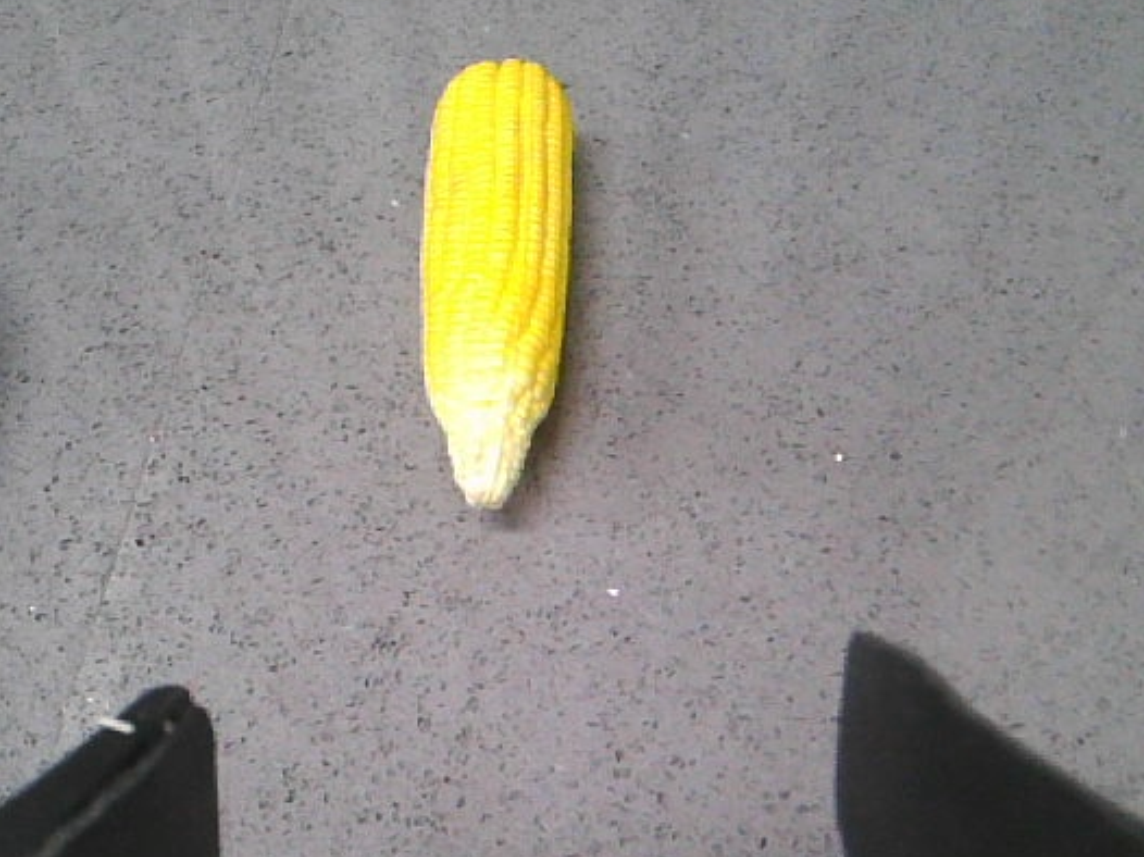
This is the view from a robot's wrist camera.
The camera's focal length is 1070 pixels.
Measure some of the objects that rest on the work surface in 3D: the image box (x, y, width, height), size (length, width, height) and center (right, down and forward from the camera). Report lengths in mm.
- yellow corn cob: [422, 59, 152, 450]; [170, 48, 46]; [-25, -47, 354] mm

